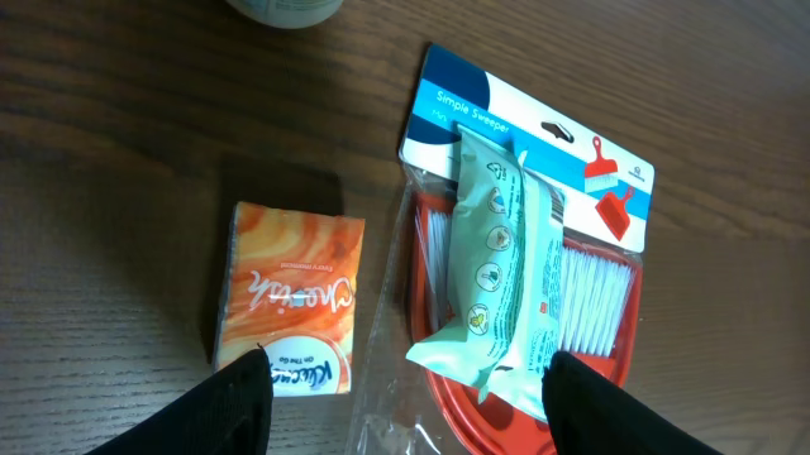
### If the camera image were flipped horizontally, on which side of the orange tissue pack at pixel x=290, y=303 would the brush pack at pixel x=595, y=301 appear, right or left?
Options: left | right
left

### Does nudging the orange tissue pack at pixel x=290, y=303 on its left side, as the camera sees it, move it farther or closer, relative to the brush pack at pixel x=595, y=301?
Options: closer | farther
closer

